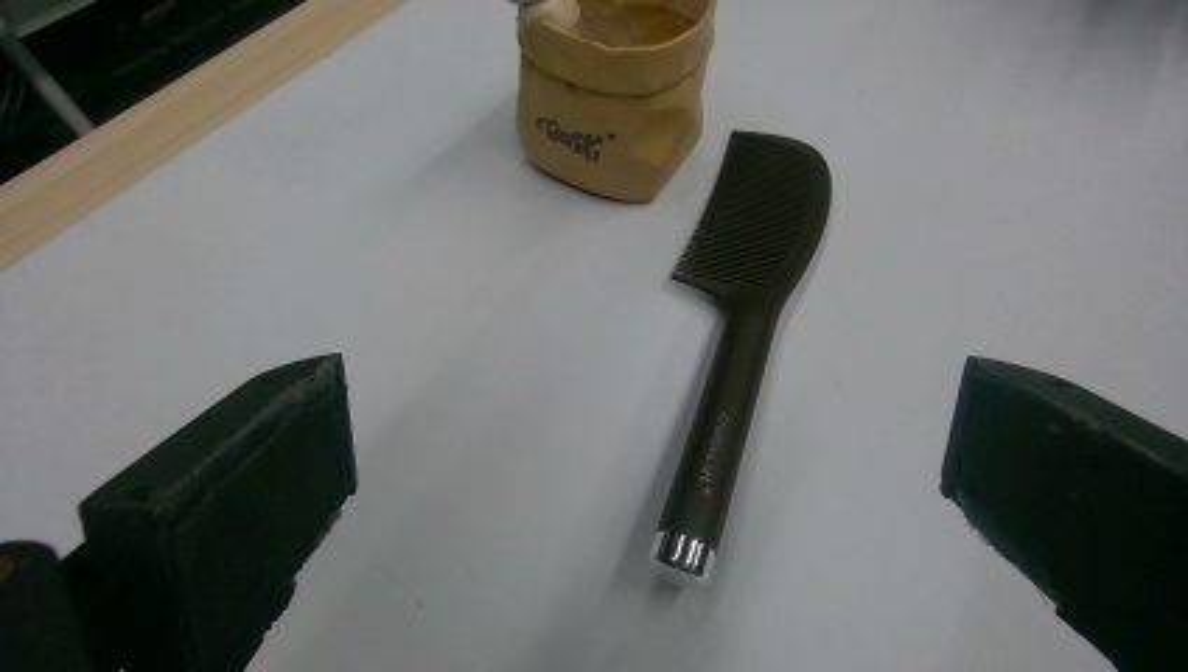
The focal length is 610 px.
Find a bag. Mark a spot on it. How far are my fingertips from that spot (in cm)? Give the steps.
Where the fingertips would meet: pixel (645, 376), depth ≈ 11.4 cm
Bag: pixel (612, 85), depth ≈ 22.9 cm
Ahead = object depth - fingertip depth = 22.9 - 11.4 = 11.5 cm
Right of the fingertips ≈ -0.3 cm
Down from the fingertips ≈ -10.2 cm
Distance = √(ahead² + right² + down²) = √(11.5² + (-0.3)² + (-10.2)²) = 15.4 cm
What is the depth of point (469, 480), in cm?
21.1
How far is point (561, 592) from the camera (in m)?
0.190
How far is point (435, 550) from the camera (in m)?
0.198
